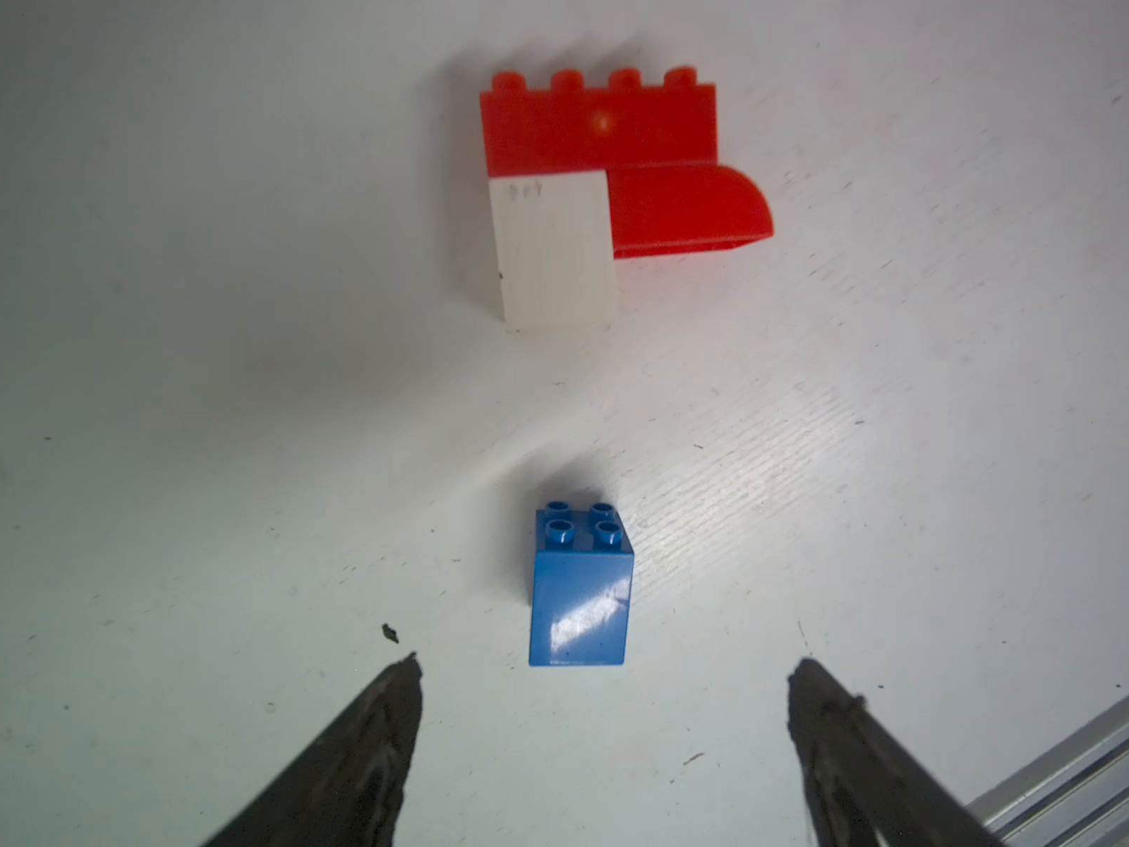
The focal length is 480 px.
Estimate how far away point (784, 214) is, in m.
0.169
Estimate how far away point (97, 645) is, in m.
0.167
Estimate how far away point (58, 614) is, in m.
0.163
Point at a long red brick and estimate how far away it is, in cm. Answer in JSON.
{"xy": [598, 128], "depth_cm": 12.8}
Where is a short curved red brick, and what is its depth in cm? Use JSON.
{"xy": [686, 213], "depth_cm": 13.5}
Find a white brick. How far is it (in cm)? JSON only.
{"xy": [552, 252], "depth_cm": 13.2}
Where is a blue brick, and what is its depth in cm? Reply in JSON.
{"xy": [580, 587], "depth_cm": 14.9}
